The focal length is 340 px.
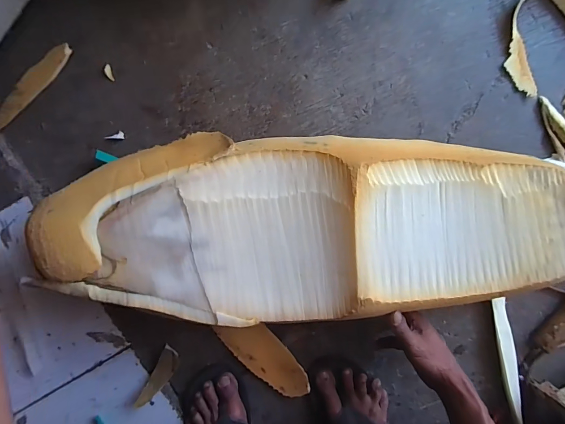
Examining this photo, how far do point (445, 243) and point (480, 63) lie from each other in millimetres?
316

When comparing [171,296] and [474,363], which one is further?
[474,363]

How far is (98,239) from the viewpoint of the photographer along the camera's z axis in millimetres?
426

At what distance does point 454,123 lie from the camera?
54.1 centimetres

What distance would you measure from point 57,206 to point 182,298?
0.654 feet

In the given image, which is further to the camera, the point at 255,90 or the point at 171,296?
the point at 255,90

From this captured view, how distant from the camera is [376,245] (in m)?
0.427

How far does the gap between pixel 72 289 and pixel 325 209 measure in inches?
13.21

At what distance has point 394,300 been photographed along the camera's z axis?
1.411ft

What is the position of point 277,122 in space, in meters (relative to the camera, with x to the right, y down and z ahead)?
(-0.007, -0.145, 0.546)

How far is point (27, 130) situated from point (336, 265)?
0.517 m

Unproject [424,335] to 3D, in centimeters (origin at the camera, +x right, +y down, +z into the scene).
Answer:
(19.9, 17.3, 46.2)

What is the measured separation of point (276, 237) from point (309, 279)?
73mm

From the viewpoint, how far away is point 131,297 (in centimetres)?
43.7

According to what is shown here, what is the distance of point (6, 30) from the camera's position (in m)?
0.528

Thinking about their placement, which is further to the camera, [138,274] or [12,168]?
[12,168]

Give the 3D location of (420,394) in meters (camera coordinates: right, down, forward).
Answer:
(0.246, 0.323, 0.585)

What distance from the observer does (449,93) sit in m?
0.540

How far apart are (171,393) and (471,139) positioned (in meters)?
0.661

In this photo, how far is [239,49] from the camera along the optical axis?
0.536m

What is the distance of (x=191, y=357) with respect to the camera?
0.576 meters
